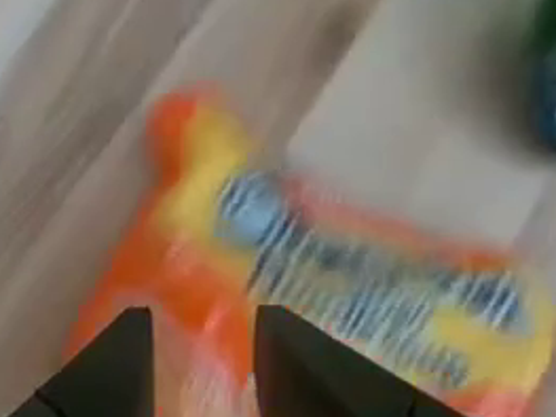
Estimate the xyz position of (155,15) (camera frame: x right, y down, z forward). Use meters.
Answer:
(-0.035, -0.055, 0.192)

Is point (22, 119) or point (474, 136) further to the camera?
point (474, 136)

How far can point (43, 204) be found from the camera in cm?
17.4

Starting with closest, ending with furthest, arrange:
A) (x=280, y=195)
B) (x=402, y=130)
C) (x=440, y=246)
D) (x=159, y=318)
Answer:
(x=159, y=318) → (x=280, y=195) → (x=440, y=246) → (x=402, y=130)

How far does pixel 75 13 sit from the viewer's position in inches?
7.10

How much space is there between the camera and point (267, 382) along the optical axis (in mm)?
98

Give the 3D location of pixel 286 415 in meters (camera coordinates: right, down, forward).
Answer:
(0.001, 0.027, 0.090)

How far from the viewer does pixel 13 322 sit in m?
0.169

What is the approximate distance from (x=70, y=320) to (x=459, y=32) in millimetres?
162

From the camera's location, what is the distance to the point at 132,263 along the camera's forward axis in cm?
16.3

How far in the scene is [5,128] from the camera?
170mm

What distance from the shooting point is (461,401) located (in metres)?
0.191

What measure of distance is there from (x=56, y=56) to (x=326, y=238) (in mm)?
87

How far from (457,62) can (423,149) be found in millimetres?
33

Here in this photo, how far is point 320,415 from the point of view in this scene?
7.9cm

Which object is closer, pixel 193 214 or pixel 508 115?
pixel 193 214

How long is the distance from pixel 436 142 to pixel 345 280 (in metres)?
0.078

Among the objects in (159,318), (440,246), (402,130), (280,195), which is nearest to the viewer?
(159,318)

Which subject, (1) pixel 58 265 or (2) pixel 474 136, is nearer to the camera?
(1) pixel 58 265

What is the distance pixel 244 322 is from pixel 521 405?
87 millimetres

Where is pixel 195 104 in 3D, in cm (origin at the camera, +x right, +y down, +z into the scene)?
(-2.2, -2.7, 17.8)

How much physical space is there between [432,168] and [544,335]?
0.062 metres

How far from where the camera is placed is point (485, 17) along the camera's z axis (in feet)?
0.829
